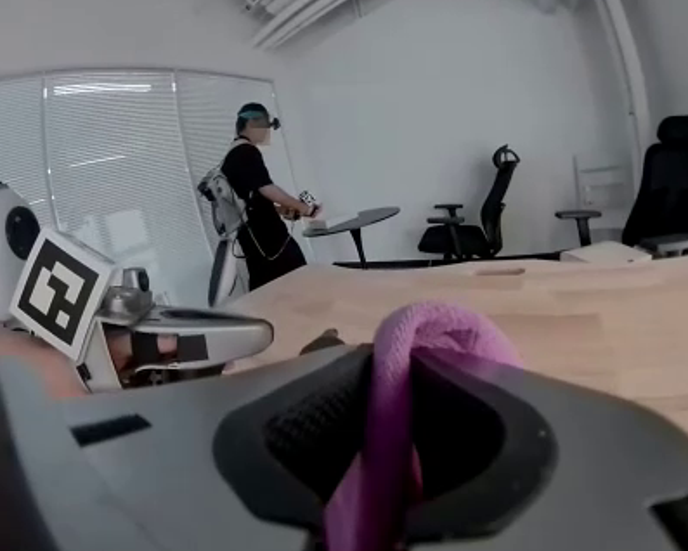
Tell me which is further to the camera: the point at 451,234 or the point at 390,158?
the point at 390,158

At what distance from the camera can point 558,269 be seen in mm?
412

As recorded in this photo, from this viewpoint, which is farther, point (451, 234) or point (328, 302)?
point (451, 234)

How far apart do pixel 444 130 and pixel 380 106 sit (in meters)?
0.654

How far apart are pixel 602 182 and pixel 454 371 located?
2.132m

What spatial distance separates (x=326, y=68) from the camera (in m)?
2.143

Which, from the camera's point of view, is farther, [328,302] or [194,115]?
[194,115]

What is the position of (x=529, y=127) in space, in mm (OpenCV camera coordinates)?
(1314, -1020, 1369)

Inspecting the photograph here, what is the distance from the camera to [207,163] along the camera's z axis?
81.73 inches

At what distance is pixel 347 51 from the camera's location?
1.944 metres

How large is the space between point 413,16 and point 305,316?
2471mm

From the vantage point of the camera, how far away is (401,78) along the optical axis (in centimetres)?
178.4

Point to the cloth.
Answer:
[427, 331]

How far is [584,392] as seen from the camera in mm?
60

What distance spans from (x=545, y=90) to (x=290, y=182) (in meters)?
2.480

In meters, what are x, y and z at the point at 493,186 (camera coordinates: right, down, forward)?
(1.040, -0.599, 1.564)

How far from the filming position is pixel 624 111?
30.60 inches

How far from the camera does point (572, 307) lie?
308 millimetres
